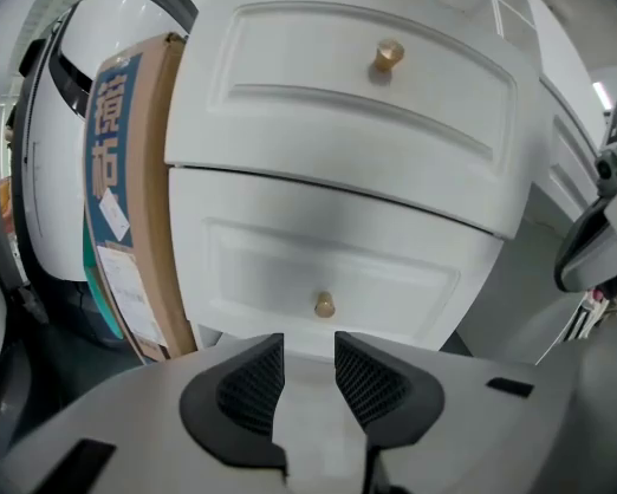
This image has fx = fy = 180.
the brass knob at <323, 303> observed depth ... 0.17 meters
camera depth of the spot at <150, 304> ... 0.21 meters
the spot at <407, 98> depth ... 0.11 meters
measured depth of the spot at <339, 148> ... 0.13 meters
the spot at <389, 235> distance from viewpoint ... 0.16 meters
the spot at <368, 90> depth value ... 0.11 meters
